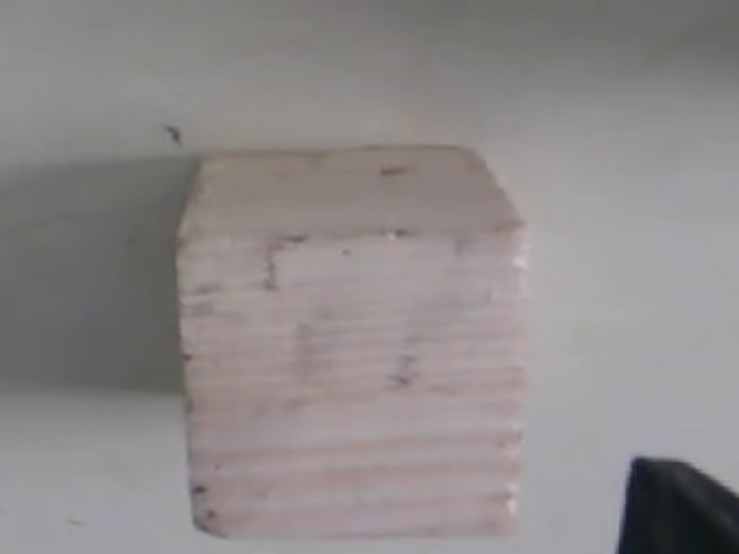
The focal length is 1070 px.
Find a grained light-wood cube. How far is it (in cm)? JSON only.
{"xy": [354, 278], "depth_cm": 14.9}
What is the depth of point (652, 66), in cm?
18.7
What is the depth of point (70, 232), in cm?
20.1
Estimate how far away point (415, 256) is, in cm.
14.8
